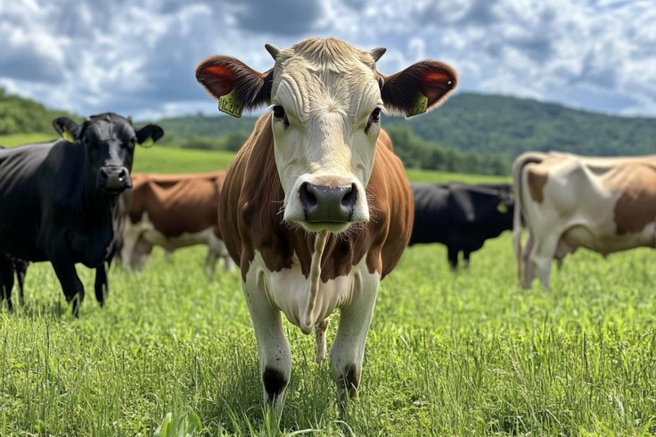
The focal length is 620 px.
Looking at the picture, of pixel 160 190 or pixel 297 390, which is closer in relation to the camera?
pixel 297 390

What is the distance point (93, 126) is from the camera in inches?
231

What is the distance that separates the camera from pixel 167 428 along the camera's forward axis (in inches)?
115

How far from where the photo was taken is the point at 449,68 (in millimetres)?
3457

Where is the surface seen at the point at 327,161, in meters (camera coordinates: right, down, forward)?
(0.00, -0.26, 2.78)

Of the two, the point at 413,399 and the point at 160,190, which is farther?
the point at 160,190

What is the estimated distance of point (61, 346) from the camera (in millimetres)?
4215

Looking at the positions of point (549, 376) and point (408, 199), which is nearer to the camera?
point (549, 376)

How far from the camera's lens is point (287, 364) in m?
3.50

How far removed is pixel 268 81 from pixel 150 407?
202 centimetres

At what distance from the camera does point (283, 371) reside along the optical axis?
3.49 metres

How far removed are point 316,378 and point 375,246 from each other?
893 millimetres

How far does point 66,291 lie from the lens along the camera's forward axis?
19.0ft

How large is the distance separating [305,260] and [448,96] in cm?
138

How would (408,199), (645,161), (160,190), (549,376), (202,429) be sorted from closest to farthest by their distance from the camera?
(202,429), (549,376), (408,199), (645,161), (160,190)

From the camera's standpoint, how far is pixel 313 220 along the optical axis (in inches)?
105

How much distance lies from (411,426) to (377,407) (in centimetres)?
33

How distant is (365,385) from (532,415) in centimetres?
106

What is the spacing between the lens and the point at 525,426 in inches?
130

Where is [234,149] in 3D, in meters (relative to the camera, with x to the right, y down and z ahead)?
(-11.64, -8.56, 76.81)

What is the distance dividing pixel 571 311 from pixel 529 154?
401 centimetres

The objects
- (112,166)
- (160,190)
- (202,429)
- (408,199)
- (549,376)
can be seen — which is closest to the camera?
(202,429)

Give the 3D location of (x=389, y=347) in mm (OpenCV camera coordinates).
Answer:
(476, 999, 4762)
